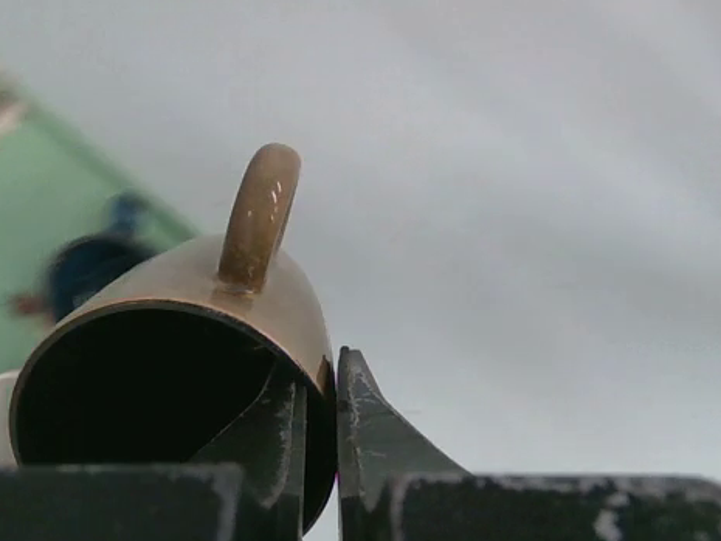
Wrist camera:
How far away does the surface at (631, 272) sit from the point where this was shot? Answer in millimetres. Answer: Estimated at 487 mm.
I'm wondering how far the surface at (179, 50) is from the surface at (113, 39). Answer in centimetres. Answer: It comes to 4.8 cm.
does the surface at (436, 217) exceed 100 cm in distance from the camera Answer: No
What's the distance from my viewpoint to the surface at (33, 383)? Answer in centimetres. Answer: I'd estimate 12.5 cm.
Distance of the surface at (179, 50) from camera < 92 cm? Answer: Yes
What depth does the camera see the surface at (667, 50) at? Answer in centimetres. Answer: I'd say 50.9 cm.
